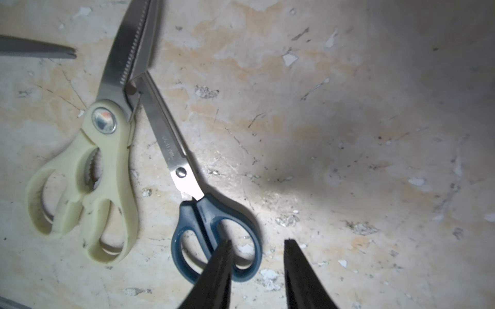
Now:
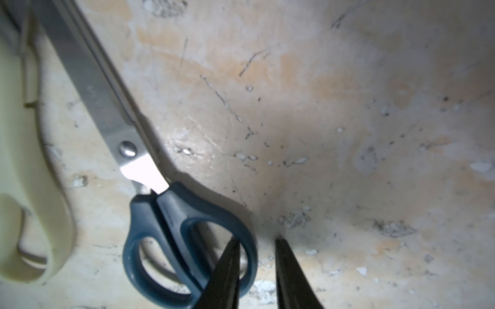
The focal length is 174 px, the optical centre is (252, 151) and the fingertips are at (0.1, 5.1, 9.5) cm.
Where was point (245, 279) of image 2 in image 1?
[253, 265]
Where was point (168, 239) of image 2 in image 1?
[202, 231]
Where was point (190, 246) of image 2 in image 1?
[216, 237]
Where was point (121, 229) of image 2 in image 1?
[169, 226]
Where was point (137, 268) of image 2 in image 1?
[178, 254]
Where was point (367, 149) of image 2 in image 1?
[333, 170]
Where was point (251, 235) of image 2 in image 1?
[258, 231]
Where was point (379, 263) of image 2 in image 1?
[355, 257]
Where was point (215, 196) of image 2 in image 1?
[233, 202]
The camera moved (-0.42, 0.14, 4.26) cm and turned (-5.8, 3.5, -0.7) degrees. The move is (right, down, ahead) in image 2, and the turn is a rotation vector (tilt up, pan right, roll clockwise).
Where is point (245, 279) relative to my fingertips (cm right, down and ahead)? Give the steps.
Same point in image 1: (253, 265)
Lens distortion: small
With the camera's turn undone = (253, 265) rotated by (5.8, -3.5, 0.7) degrees = (241, 241)
Parallax in y = 241 − 279 = -38 px
Pixels from centre = 241 − 151 = 90 px
Depth = (focal length × move down − pixels from centre × move ahead) / parallax = (174 × 0.14 − 90 × 4.26) / (-38) = (24.36 − 383.4) / (-38) = -359.04 / (-38) = 9.4 cm
Right of the camera ≈ -0.4 cm
Down from the camera ≈ 6.5 cm
From the fingertips = (right, down, depth) − fingertips = (-0.4, 6.5, 9.4) − (0.1, 5.1, 9.5) = (-0.5, 1.4, -0.1) cm
Between the fingers? maybe
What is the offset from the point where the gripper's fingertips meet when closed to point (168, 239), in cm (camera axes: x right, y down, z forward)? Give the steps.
Same point in image 1: (202, 231)
Lens distortion: small
With the camera's turn undone = (202, 231) rotated by (5.8, -3.5, 0.7) degrees = (192, 211)
Parallax in y = 211 − 239 = -28 px
Pixels from centre = 211 − 151 = 60 px
Depth = (focal length × move down − pixels from centre × move ahead) / parallax = (174 × 0.14 − 60 × 4.26) / (-28) = (24.36 − 255.6) / (-28) = -231.24 / (-28) = 8.3 cm
Right of the camera ≈ -4.0 cm
Down from the camera ≈ 3.9 cm
From the fingertips = (right, down, depth) − fingertips = (-4.0, 3.9, 8.3) − (0.1, 5.1, 9.5) = (-4.1, -1.2, -1.2) cm
Between the fingers? maybe
